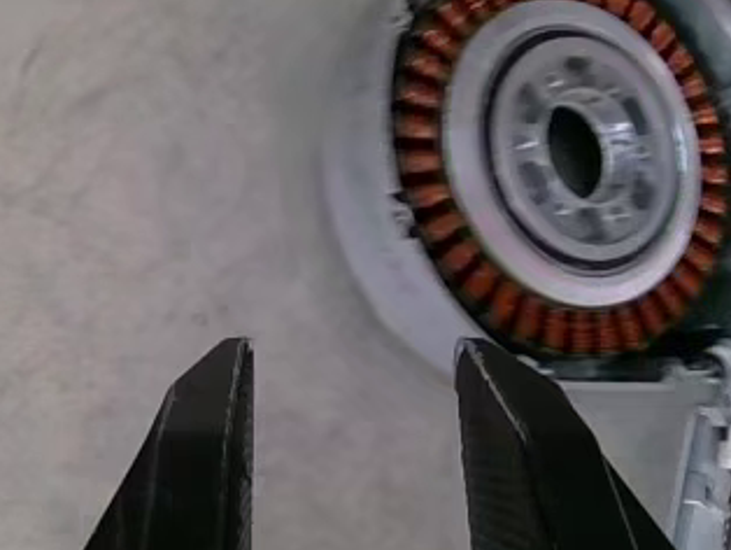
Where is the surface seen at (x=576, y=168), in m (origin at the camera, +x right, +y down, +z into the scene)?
(0.038, -0.020, 0.175)

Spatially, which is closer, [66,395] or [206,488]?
[206,488]

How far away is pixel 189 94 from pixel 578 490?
0.336 ft

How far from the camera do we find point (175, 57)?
155 millimetres

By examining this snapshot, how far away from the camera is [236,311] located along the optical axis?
153mm

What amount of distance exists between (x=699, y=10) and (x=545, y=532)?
14.6cm

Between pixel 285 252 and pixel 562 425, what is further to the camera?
pixel 285 252

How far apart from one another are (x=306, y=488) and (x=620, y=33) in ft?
0.334

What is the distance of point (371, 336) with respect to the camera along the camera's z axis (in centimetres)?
16.4

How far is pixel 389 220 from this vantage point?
5.97 inches

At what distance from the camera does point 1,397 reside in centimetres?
13.4

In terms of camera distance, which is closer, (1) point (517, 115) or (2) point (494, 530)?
(2) point (494, 530)

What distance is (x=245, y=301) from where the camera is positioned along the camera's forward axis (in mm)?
154

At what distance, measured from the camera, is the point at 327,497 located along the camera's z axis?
15.6 centimetres

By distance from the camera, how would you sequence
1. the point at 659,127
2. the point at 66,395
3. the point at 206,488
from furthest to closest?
the point at 659,127
the point at 66,395
the point at 206,488

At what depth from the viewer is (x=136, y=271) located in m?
0.146

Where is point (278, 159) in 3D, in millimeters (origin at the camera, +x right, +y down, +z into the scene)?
(-16, -20, 161)

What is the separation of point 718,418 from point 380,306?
66 mm

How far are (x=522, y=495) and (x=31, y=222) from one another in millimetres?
92

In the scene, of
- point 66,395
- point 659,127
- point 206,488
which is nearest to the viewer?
point 206,488

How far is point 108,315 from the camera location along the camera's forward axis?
143 millimetres

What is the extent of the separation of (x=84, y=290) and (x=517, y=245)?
72 mm

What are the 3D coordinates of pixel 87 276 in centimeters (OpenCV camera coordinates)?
(-4.4, 0.0, 14.2)
